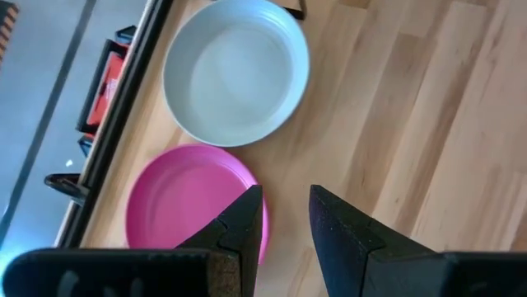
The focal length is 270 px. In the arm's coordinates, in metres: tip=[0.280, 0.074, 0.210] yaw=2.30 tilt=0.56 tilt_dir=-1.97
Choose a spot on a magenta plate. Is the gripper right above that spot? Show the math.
Magenta plate: pixel (194, 180)
Going straight down, the gripper lands at: (323, 193)
Error right in the image ~ -0.167 m
Error up in the image ~ 0.018 m
Image right, in the arm's axes = (cos(yaw), sin(yaw)) = (cos(2.30), sin(2.30)) = (-0.666, 0.746)
Image up, in the arm's axes = (-sin(yaw), cos(yaw)) = (-0.746, -0.666)
Move = error right * image right + error up * image up = -0.167 * (-0.666, 0.746) + 0.018 * (-0.746, -0.666) = (0.098, -0.137) m
New position = tip + move = (0.280, 0.074) + (0.098, -0.137) = (0.378, -0.063) m
Distance to move = sqrt(0.098**2 + (-0.137)**2) = 0.168 m
Lined up (within 0.02 m)? 0.168 >= 0.02, so no
